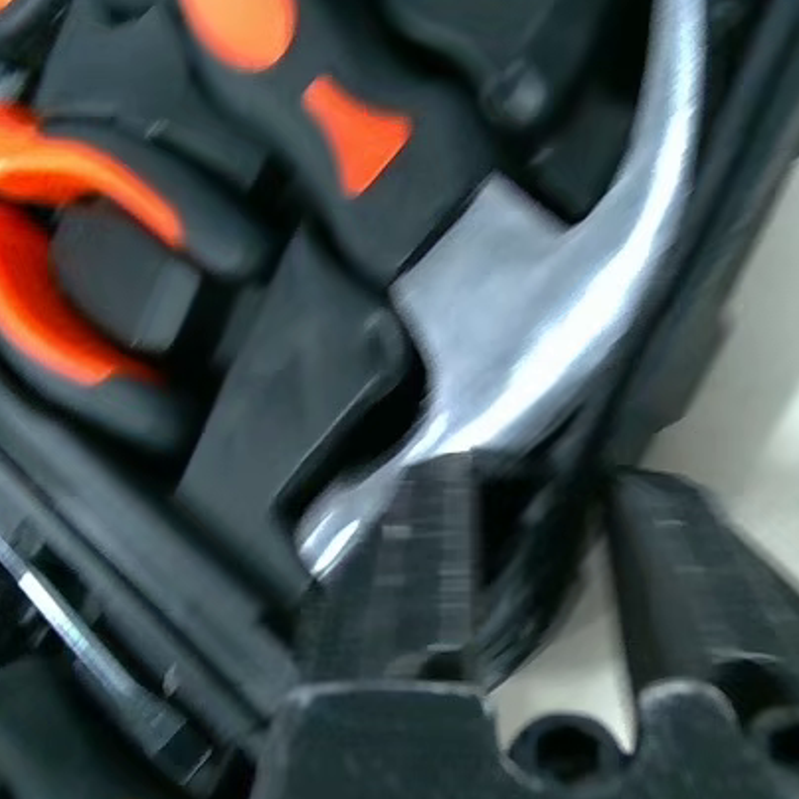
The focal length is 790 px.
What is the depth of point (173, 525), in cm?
14.0
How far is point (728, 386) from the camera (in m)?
0.119
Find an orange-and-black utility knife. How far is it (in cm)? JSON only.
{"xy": [382, 143], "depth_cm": 12.1}
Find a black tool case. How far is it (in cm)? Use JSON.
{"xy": [202, 608], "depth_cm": 13.4}
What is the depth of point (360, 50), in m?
0.125
